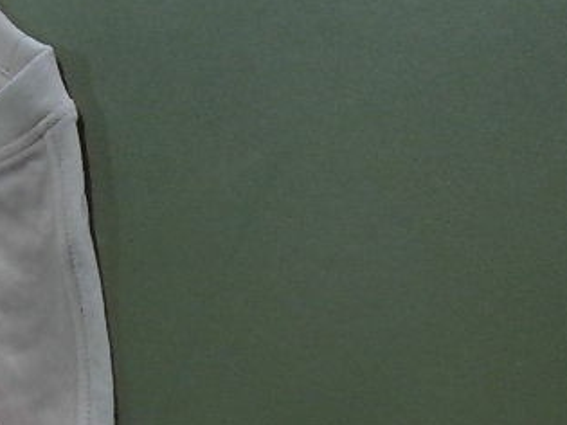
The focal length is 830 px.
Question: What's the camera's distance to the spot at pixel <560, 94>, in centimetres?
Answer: 24.3 cm

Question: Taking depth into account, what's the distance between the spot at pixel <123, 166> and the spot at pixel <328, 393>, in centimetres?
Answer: 10.2 cm

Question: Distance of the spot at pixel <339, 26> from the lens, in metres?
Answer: 0.264 m

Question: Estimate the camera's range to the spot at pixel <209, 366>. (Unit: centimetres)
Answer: 27.1 cm

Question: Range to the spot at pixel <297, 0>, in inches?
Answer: 10.5 in

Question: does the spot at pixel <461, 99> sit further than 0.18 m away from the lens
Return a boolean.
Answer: true

